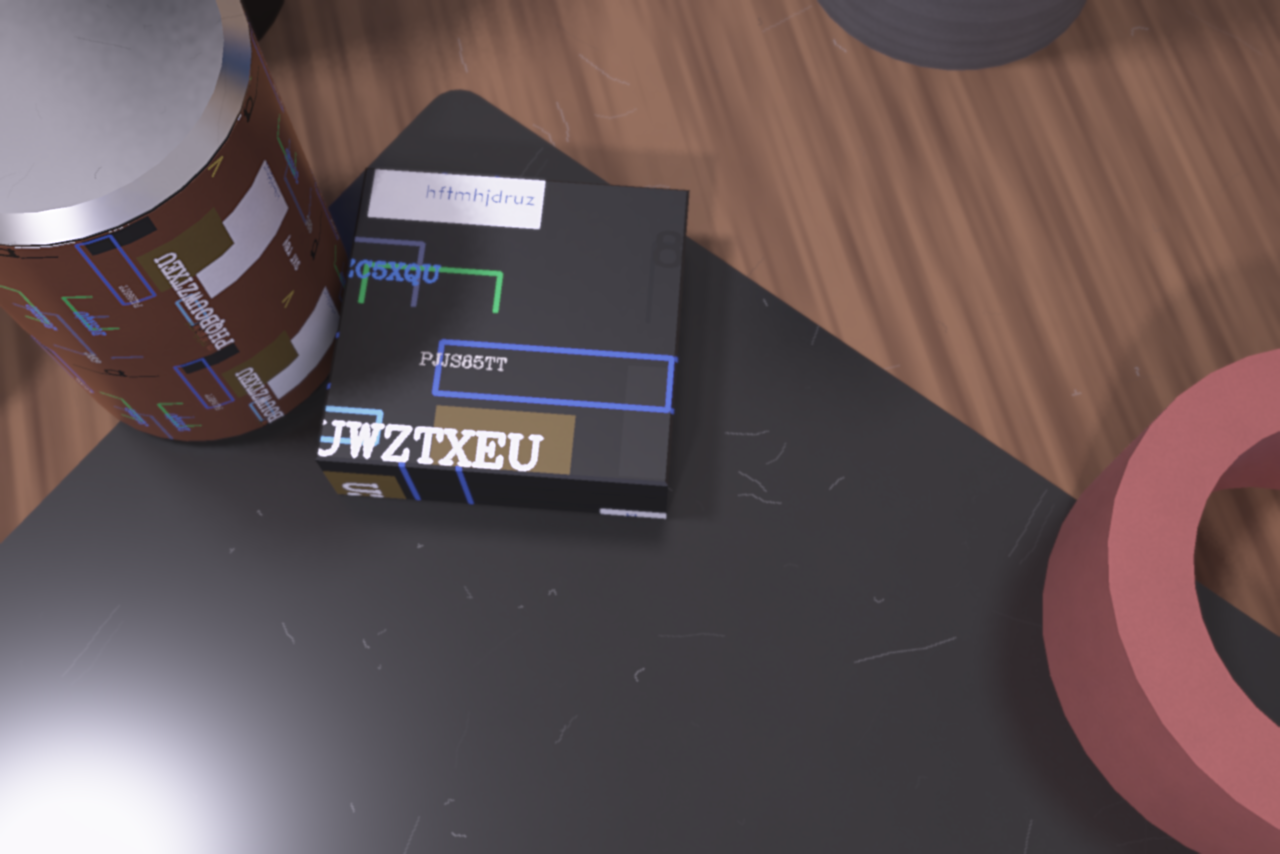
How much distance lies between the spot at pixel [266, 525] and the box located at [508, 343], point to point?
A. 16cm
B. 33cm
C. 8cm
C
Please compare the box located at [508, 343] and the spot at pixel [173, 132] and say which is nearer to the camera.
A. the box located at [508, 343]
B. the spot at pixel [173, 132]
B
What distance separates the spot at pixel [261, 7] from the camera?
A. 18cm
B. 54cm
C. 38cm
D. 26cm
C
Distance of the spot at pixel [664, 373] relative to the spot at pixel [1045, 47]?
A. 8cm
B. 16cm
B
